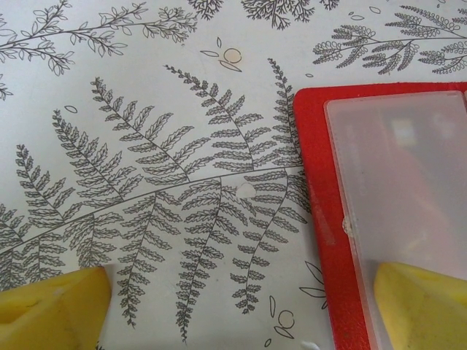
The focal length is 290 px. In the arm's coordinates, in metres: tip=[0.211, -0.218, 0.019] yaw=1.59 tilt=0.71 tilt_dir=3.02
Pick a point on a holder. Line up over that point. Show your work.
Holder: at (314, 183)
Going straight down, the gripper lands at: (239, 277)
Offset right in the image ≈ 0.028 m
Offset up in the image ≈ 0.033 m
Image right, in the arm's axes = (cos(yaw), sin(yaw)) = (cos(1.59), sin(1.59)) = (-0.019, 1.000)
Image up, in the arm's axes = (-sin(yaw), cos(yaw)) = (-1.000, -0.019)
Move = offset right × image right + offset up × image up = 0.028 × (-0.019, 1.000) + 0.033 × (-1.000, -0.019) = (-0.034, 0.027) m
New position = tip + move = (0.211, -0.218) + (-0.034, 0.027) = (0.177, -0.191) m
Distance to move = √((-0.034)² + 0.027²) = 0.043 m
Already lined up (within 0.02 m)? 0.043 ≥ 0.02, so no
